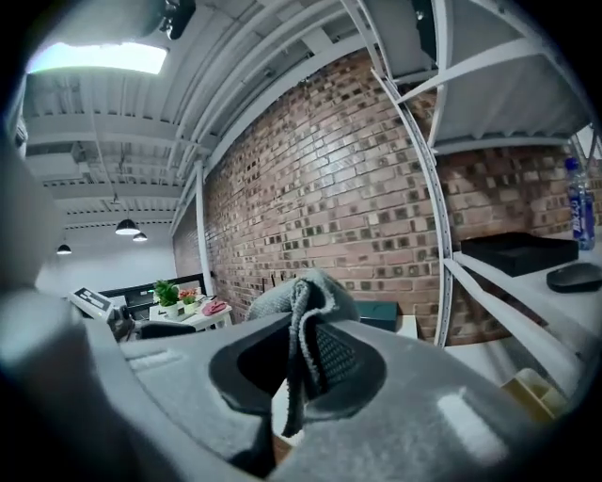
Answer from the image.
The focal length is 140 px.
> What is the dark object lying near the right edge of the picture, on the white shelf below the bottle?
It looks like a black computer mouse.
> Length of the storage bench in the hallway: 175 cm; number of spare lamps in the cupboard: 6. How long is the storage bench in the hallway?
175 cm
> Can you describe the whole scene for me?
This is a wide, fisheye view of an indoor workspace with a brick wall and a white ceiling with exposed beams and pipes. A grey gripper holding a piece of grey cloth fills the foreground, with white shelving on the right. Farther back on the left there are hanging lamps and a white table with potted plants.
> What's the z-distance of point (346, 232) from the camera?
Around 65.9 cm.
> Now find how far point (358, 120) is from the folded grey cloth at (316, 315).
Around 85.6 cm.
> Identify the one closer to the camera: point (198, 217) or the folded grey cloth at (316, 315).
The folded grey cloth at (316, 315).
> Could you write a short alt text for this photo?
Fisheye view of a gripper holding a grey cloth in a brick-walled workspace.
